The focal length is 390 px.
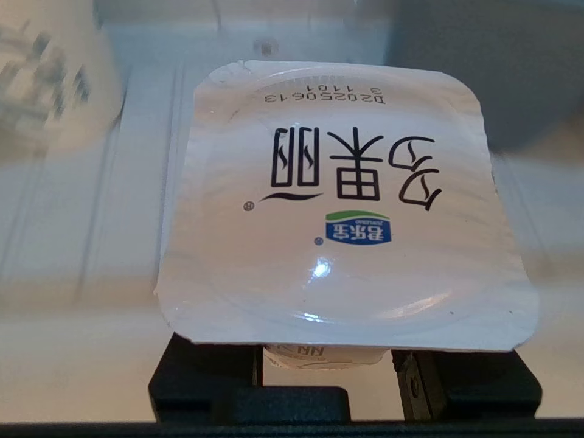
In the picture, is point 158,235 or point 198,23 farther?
point 198,23

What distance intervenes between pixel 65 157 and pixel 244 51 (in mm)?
108

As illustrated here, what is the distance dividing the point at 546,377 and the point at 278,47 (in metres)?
0.197

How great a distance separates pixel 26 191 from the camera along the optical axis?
6.68 inches

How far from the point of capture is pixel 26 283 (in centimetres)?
15.1

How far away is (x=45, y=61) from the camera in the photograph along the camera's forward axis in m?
0.141

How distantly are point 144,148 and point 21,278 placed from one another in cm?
7.4

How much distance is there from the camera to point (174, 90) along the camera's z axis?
0.656 feet

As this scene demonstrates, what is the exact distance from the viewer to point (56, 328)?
0.143 m

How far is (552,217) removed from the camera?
0.568ft

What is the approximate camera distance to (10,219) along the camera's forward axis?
6.44 inches

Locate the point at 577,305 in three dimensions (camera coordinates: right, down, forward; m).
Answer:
(0.113, 0.034, 0.156)

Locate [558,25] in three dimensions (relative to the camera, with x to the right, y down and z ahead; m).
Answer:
(0.090, -0.065, 0.134)

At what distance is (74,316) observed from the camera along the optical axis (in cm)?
14.6

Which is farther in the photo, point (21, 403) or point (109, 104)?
point (109, 104)
